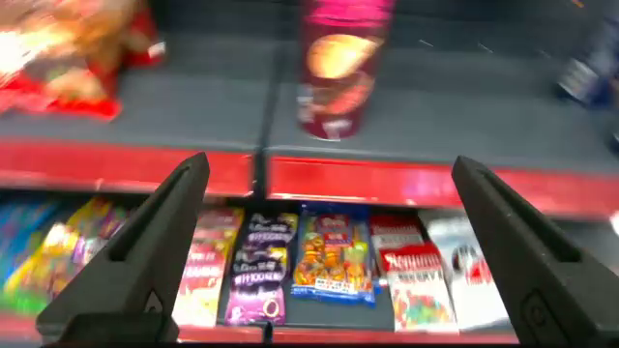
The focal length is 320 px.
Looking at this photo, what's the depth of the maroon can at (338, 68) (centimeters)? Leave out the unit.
26.5
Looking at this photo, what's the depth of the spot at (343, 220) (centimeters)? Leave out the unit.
71.5
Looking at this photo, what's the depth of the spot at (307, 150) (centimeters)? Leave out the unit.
29.8
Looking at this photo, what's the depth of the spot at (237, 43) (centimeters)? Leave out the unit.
48.8
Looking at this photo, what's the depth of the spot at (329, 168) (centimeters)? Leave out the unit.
29.3
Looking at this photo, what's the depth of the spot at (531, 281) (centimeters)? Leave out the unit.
8.2
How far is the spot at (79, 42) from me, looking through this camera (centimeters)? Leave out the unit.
32.5
